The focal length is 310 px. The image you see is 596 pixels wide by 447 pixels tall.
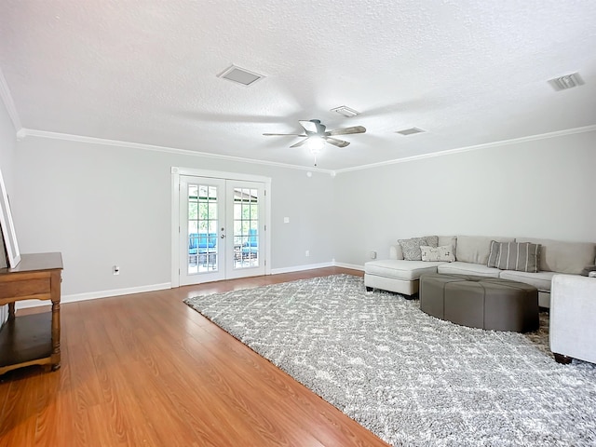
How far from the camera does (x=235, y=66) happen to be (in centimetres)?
252

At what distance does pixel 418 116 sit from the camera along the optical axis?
3.77 m

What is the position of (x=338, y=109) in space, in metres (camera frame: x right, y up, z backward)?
(0.45, 1.27, -3.46)

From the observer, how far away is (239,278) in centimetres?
625

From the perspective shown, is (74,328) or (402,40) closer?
(402,40)

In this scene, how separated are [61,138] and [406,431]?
213 inches

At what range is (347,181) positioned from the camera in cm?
754

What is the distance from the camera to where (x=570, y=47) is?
223cm

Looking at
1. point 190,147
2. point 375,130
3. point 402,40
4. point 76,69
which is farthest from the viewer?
point 190,147

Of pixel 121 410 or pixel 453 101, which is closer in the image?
pixel 121 410

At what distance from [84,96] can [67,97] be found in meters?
0.19

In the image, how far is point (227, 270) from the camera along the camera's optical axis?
242 inches

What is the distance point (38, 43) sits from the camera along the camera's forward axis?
85.4 inches

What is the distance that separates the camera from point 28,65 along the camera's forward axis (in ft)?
8.11

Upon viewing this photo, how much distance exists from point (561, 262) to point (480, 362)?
274 centimetres

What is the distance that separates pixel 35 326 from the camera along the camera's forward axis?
2.94m

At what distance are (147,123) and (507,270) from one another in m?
5.26

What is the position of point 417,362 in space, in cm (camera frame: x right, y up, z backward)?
(101, -117, -263)

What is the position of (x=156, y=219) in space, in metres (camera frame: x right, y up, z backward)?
(-2.41, 0.07, -5.33)

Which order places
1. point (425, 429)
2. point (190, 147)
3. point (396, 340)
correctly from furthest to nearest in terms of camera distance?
point (190, 147) → point (396, 340) → point (425, 429)

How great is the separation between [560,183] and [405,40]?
12.8ft

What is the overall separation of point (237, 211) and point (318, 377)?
431cm

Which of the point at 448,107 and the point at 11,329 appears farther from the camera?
the point at 448,107
